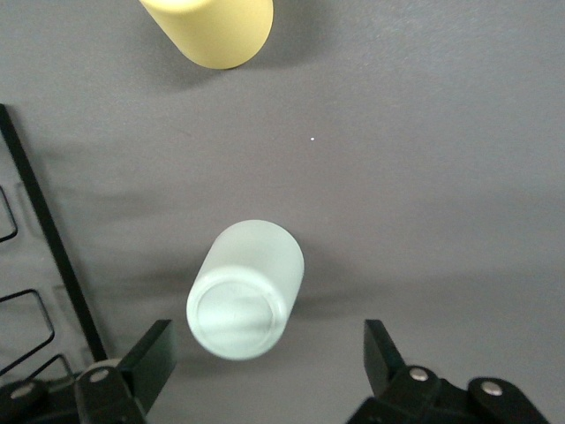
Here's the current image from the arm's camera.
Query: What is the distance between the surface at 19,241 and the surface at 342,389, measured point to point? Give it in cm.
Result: 29.2 centimeters
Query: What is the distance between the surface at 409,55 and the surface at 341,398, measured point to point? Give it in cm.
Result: 27.8 centimeters
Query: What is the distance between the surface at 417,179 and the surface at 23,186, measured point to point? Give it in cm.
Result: 30.4 centimeters
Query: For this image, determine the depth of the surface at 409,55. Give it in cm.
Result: 23.9 centimeters
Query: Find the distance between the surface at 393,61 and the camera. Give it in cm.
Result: 24.0 centimeters
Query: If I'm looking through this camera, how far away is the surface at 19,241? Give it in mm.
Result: 273 millimeters
